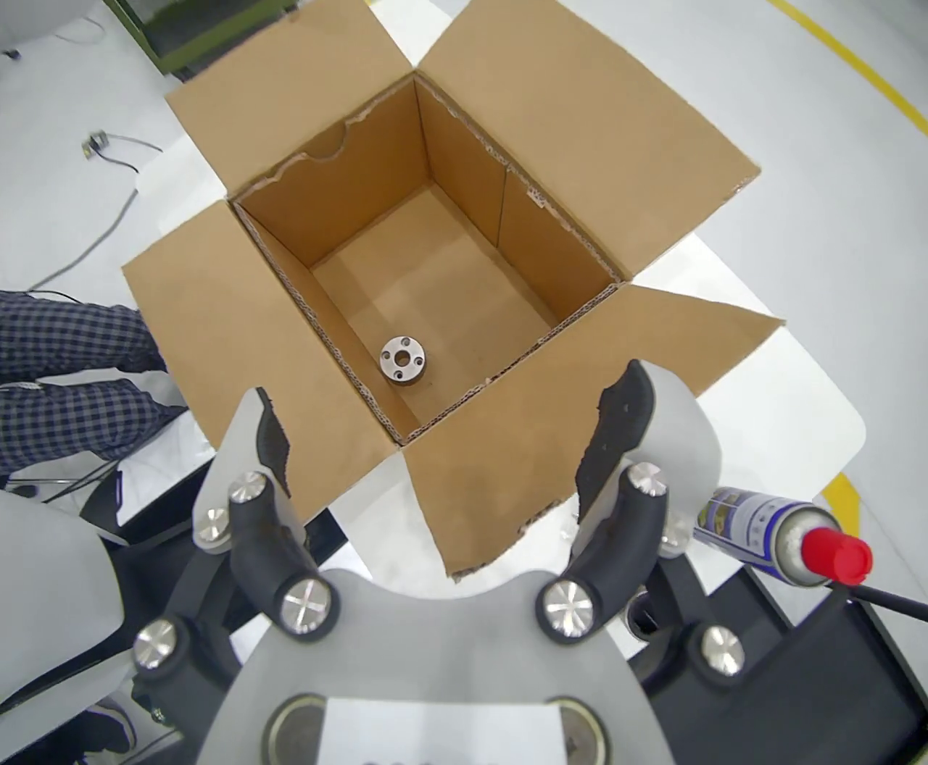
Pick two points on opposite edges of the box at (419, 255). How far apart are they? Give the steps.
Real size ~ 46.5 cm
Endpoints: (203, 430), (648, 72)
Size in the image = sqrt((648 - 203)**2 + (430 - 72)**2) = 571 px
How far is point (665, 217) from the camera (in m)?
0.263
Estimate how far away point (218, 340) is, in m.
0.298
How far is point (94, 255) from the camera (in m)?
1.184
